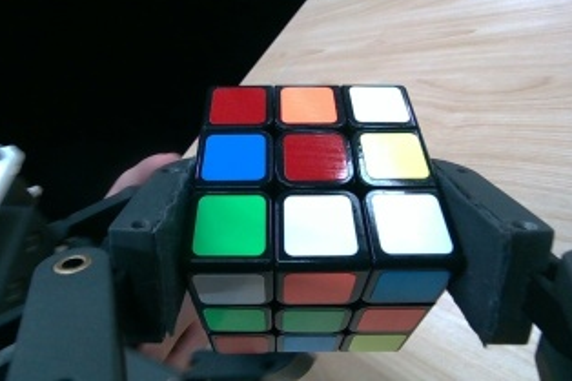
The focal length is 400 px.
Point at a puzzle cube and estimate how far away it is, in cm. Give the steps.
Pixel: (323, 254)
Endpoints: (190, 219), (449, 219)
Apparent span = 449 - 190 = 259 px
Physical span ≈ 5.4 cm
Distance = focal length · physical span / apparent span = 400 · 5.4 / 259 = 8.3 cm
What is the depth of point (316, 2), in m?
0.576
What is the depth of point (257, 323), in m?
0.094
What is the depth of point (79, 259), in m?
0.066
